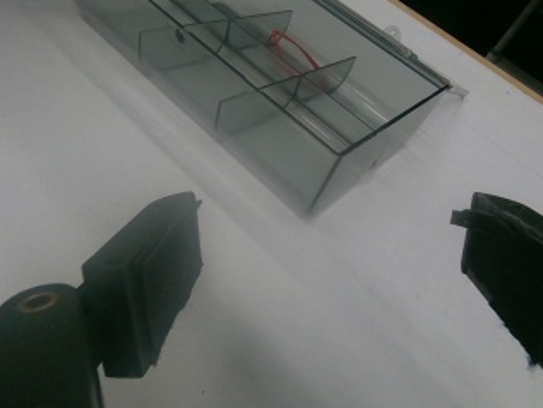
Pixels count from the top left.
### Is the point at (461, 244) more remote from the camera than the point at (244, 345)?
Yes

### Please tell me the depth of the point at (336, 340) as seen from the camera. Use inches.
5.5 inches

### Which has the lower depth value, the point at (309, 192) or the point at (394, 100)?
The point at (309, 192)

### Is the point at (137, 74) nearer to the point the photo was taken from than the point at (526, 316)?
No

### In the actual world, the point at (309, 192) is how far from the point at (336, 340)? Use inches.
2.4 inches

